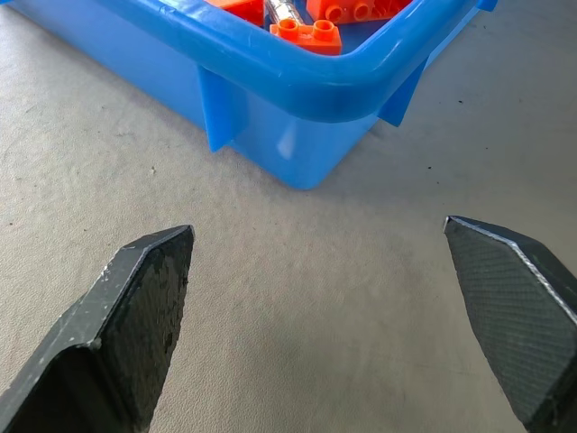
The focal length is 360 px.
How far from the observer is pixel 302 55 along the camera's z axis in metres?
0.074

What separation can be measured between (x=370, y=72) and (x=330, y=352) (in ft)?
0.239

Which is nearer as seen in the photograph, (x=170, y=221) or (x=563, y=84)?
(x=170, y=221)

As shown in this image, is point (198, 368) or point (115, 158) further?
point (115, 158)

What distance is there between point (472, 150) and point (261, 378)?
12.0cm

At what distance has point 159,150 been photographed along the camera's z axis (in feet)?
0.469

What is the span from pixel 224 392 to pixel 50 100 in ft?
0.481

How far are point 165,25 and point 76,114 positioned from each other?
0.088 metres

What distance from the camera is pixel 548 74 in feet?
0.592

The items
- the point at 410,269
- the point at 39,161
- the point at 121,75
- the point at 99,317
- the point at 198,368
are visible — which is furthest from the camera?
the point at 121,75

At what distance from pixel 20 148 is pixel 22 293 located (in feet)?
0.212

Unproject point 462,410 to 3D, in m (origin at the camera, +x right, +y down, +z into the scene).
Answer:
(0.045, 0.050, 0.091)

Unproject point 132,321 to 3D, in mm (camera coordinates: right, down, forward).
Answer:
(-27, 18, 62)

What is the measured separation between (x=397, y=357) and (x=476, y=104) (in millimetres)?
125

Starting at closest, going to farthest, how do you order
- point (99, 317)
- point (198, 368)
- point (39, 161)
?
point (99, 317) → point (198, 368) → point (39, 161)

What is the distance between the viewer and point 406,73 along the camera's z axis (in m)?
0.083

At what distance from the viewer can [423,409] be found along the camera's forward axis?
0.092 metres

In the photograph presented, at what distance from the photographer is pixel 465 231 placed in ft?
0.296

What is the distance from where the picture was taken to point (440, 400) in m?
0.093

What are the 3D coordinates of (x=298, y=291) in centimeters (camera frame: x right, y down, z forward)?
(0.3, 2.3, 10.9)

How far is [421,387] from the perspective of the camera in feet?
0.312

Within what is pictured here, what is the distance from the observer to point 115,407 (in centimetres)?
6.1

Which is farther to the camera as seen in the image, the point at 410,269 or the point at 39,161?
the point at 39,161
